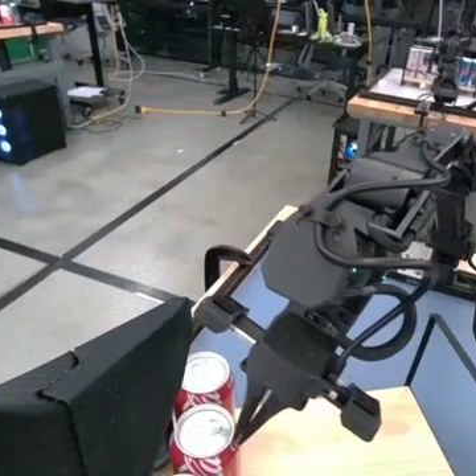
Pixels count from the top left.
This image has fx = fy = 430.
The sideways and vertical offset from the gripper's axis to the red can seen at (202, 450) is 9.1 cm to the left and 24.5 cm down.
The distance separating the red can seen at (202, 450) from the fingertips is 32.5 cm.
